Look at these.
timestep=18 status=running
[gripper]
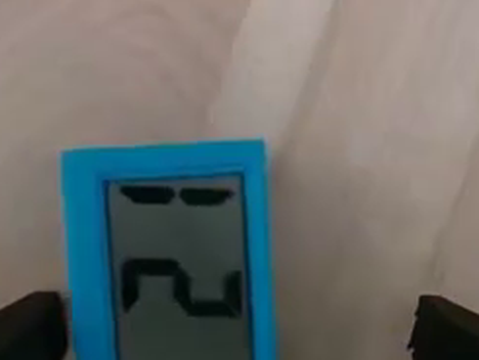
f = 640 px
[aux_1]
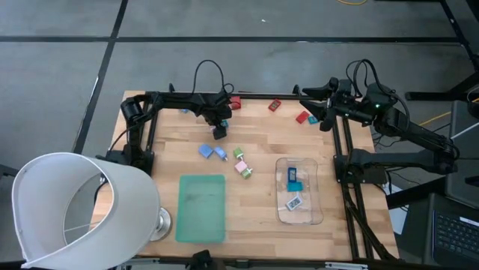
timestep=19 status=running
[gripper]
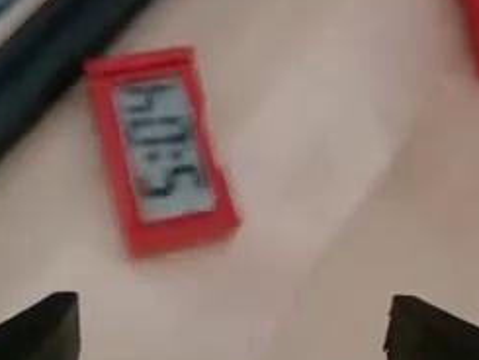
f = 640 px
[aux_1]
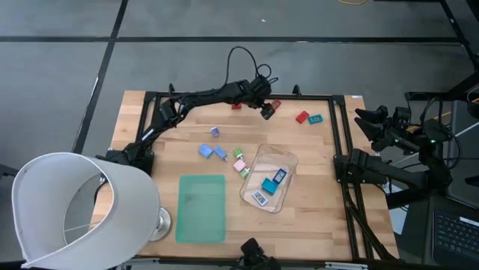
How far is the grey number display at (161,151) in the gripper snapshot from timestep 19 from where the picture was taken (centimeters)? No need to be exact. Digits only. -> 19
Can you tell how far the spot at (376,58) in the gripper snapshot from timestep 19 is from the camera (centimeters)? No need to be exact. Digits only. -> 23
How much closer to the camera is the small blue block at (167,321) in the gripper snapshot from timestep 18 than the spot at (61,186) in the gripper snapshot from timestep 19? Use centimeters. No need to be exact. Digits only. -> 9
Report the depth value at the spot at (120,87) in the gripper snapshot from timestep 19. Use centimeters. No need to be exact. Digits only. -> 20
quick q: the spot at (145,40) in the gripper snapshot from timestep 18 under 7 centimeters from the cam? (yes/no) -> no
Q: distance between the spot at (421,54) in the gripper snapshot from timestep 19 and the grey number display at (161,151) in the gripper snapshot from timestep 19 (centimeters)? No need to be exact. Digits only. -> 10
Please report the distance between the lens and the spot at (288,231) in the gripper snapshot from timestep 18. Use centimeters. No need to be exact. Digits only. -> 11
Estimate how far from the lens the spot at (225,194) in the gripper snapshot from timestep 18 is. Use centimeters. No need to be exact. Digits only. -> 10
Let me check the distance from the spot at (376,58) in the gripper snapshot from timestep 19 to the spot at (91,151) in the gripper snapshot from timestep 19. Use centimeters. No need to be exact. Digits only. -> 11
